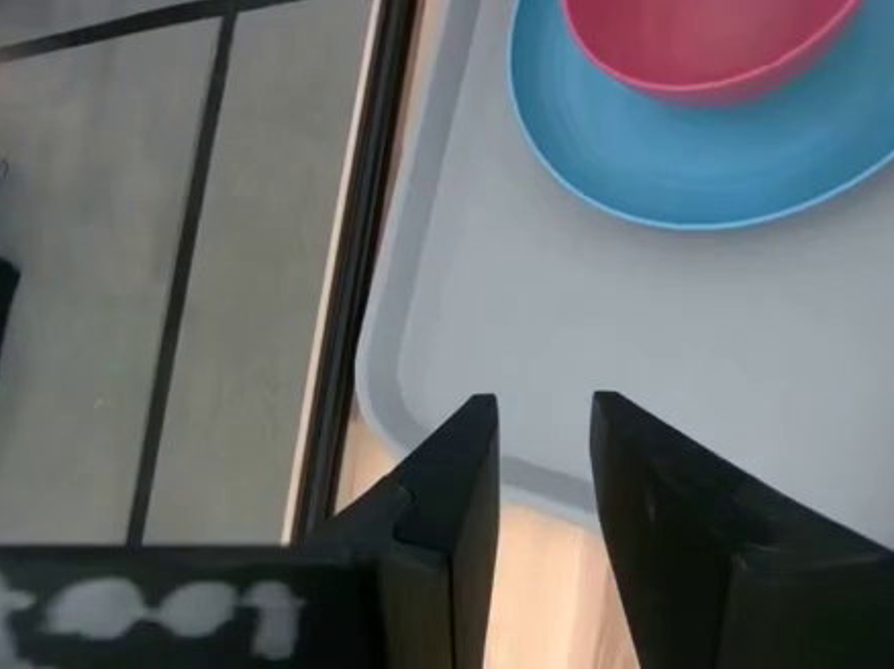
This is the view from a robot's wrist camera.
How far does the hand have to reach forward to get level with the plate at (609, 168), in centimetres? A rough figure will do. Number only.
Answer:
30
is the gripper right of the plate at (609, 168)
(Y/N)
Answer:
N
